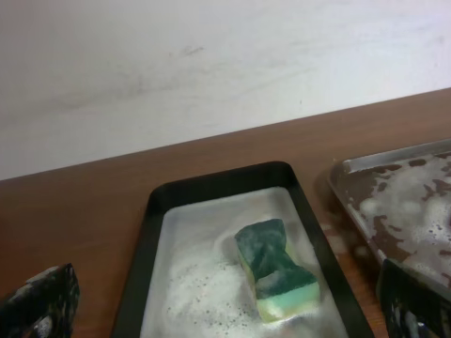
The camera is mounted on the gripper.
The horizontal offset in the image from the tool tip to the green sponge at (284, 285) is 4 cm right.
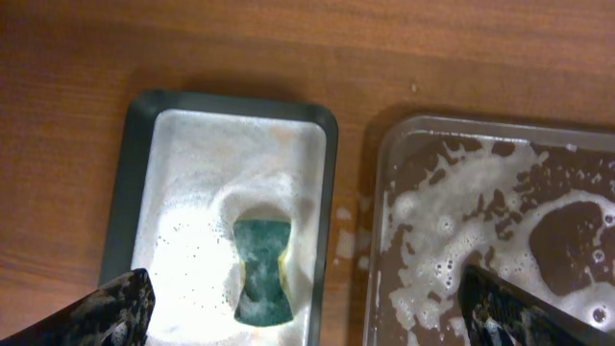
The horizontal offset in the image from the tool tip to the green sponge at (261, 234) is 4 cm left.
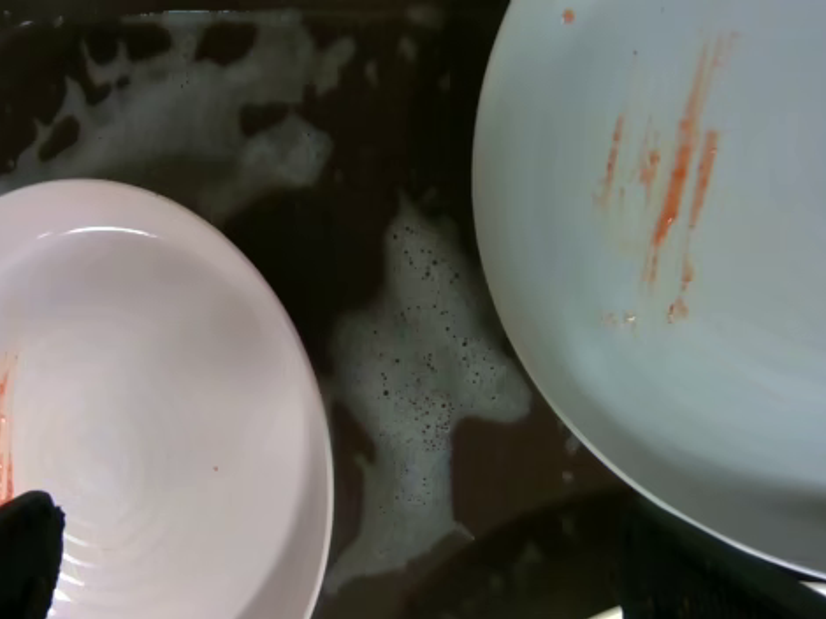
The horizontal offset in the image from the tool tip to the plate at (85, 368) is 9 cm left.
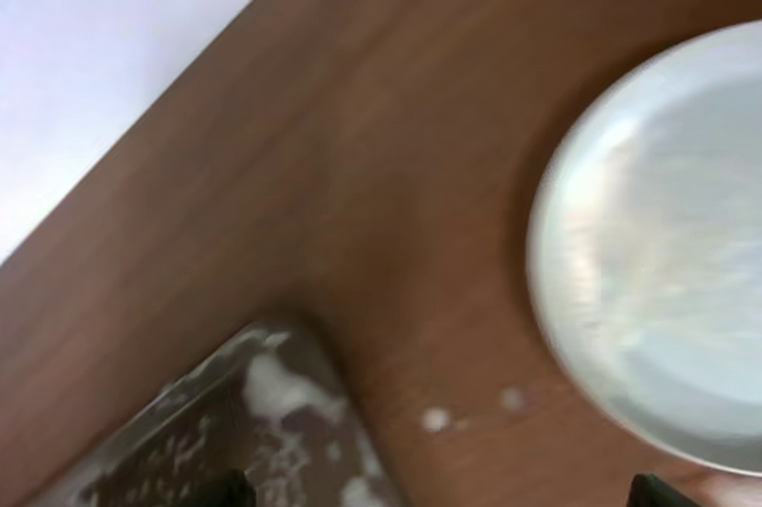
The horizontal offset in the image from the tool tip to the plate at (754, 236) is 14 cm right.
